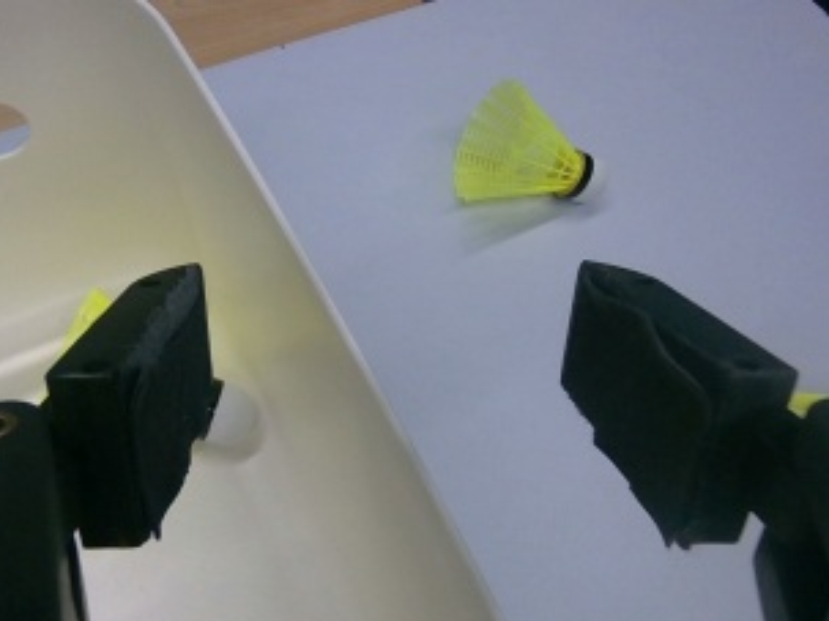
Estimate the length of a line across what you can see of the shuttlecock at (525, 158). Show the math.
Real span ≈ 5.1 cm
Edges: (484, 198), (557, 128)
Apparent span = sqrt((557 - 484)^2 + (198 - 128)^2) = 101 px
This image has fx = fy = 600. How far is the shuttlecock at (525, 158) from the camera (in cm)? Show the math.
Depth = focal length * real span / apparent span = 600 * 5.1 / 101 = 30.3 cm
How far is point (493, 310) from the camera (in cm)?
30.8
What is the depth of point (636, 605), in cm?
25.3
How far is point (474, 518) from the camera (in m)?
0.261
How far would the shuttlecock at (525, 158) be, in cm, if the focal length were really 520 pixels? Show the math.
Depth = focal length * real span / apparent span = 520 * 5.1 / 101 = 26.3 cm
